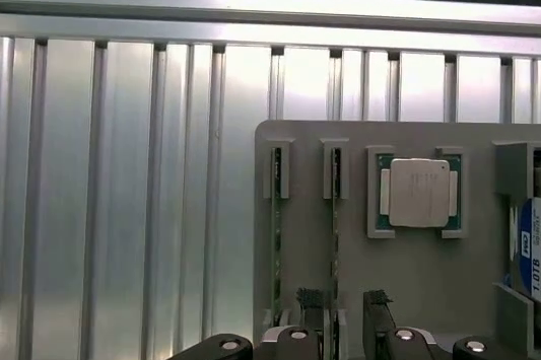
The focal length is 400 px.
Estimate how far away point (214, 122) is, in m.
0.274
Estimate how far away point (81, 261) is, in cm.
26.2
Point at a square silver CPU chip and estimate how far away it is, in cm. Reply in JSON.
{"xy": [418, 178], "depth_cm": 25.2}
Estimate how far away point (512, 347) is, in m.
0.246
